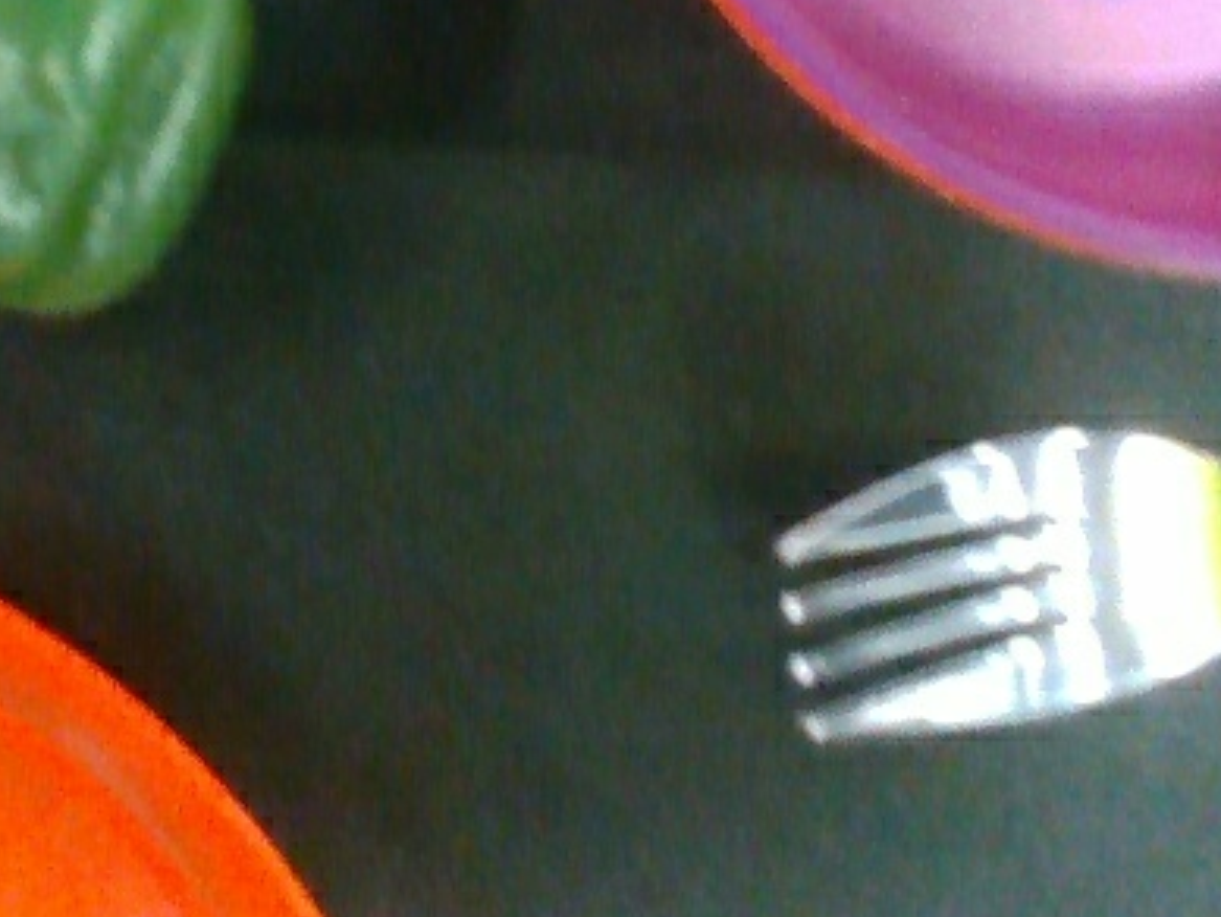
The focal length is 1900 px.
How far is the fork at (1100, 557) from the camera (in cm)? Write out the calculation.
True size ≈ 2.9 cm
Endpoints: (1076, 427), (1128, 698)
Size in the image = √((1128 - 1076)² + (698 - 427)²) = 276 px
Distance = focal length × true size / size in the image = 1900 × 2.9 / 276 = 20.0 cm
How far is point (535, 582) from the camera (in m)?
0.204
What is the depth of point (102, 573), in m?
0.205
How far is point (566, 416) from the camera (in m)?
0.204
